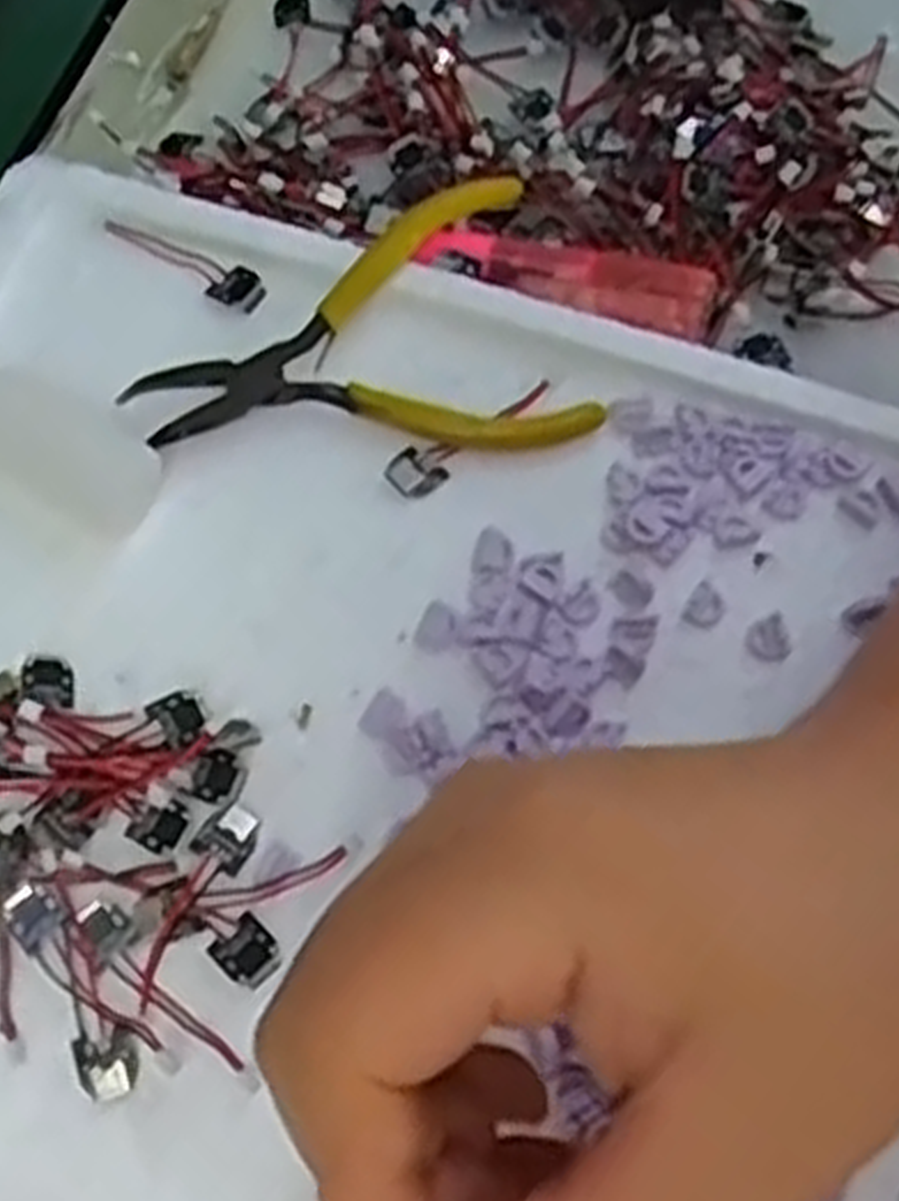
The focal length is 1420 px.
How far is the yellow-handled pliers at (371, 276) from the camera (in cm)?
35.4
